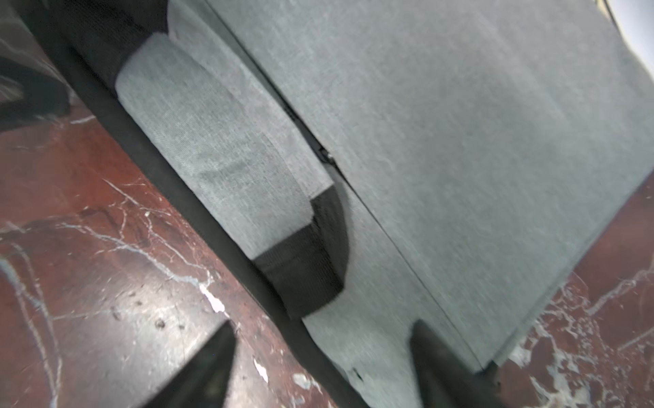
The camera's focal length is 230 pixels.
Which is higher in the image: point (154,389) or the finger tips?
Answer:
The finger tips.
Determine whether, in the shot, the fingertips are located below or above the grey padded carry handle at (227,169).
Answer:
Below.
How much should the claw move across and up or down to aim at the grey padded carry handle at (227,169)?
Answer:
51 mm left / 48 mm up.
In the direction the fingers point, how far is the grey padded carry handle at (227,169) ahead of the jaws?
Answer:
53 mm.
